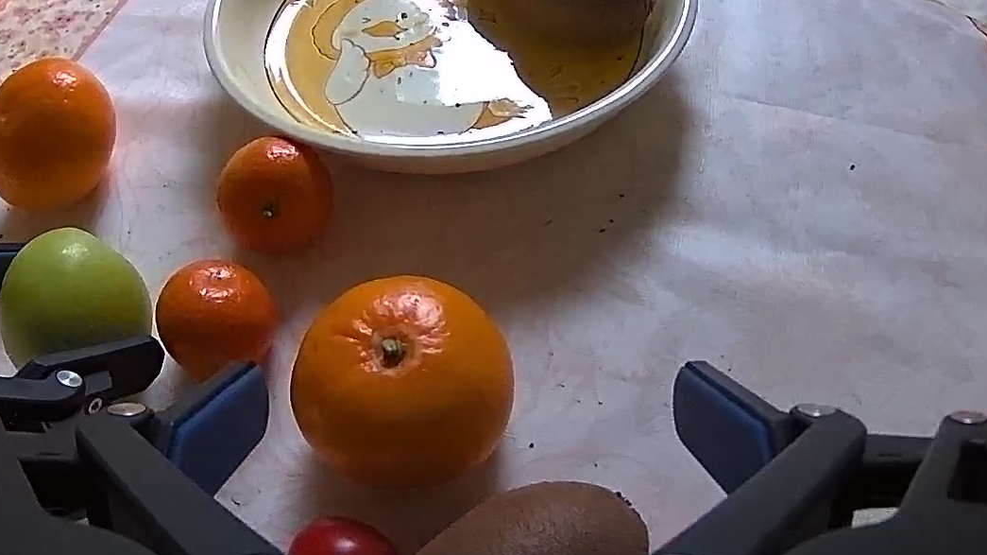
If the robot picked up the green round fruit seen at (69, 293), which horizontal direction would it need to carry it to reach the red tomato seen at (326, 541)? Return JSON.
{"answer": "right"}
In terms of the image's left and right, which way does the orange seen at (399, 371) go to reach the green round fruit seen at (69, 293)? Return JSON.
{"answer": "left"}
In this gripper camera view, is the orange seen at (399, 371) too wide to fit between fingers that open to 3 cm? Return JSON.
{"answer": true}
